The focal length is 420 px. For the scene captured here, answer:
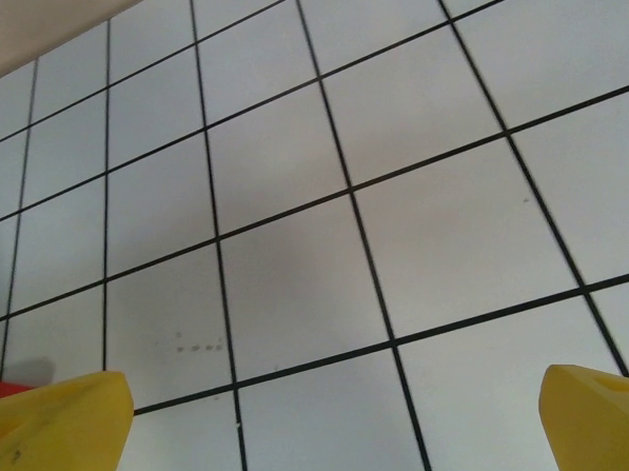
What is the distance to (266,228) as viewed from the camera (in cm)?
28.3

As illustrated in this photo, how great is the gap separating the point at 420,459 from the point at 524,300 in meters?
0.10

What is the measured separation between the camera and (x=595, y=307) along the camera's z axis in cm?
20.0

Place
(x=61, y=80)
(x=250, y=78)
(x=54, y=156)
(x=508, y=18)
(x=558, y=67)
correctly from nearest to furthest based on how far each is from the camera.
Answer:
(x=558, y=67), (x=508, y=18), (x=250, y=78), (x=54, y=156), (x=61, y=80)

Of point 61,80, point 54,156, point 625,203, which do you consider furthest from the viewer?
point 61,80

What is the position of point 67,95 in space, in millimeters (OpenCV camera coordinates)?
(-247, -141, 420)

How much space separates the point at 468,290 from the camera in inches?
8.81

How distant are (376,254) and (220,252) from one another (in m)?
0.11

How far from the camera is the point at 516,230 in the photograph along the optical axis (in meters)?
0.23

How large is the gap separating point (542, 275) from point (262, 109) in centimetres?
22.5

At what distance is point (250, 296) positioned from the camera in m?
0.27

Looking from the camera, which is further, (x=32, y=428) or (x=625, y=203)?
(x=625, y=203)

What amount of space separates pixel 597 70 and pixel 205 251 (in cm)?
27.2

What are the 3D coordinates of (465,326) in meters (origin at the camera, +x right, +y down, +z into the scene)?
(0.080, 0.048, 0.219)

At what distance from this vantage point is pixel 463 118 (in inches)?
10.22

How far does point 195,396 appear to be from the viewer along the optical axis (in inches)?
10.21

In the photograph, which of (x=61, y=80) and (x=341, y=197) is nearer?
(x=341, y=197)

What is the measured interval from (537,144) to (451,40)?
0.326 feet

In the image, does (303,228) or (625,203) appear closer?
(625,203)

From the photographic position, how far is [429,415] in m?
0.21

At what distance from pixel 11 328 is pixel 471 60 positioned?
0.40 m

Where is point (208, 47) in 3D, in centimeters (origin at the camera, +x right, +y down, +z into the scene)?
(-9.4, -16.6, 36.9)

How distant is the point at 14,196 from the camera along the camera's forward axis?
39.4 cm
